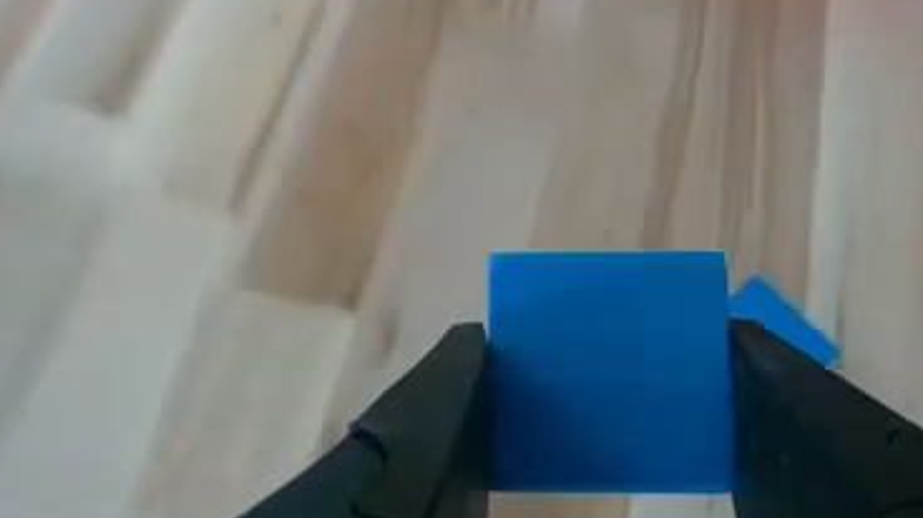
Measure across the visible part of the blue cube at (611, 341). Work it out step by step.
Actual size: about 2.8 cm
Opposite edges: (611, 255), (611, 491)
Size in pixels = 491 - 255 = 236 px
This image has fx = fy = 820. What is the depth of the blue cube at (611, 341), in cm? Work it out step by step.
Depth = focal length * actual size / size in pixels = 820 * 2.8 / 236 = 9.7 cm
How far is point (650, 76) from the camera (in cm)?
28.5
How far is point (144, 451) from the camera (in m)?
0.221
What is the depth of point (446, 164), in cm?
26.4
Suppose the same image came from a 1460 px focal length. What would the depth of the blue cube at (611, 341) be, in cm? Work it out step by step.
Depth = focal length * actual size / size in pixels = 1460 * 2.8 / 236 = 17.3 cm
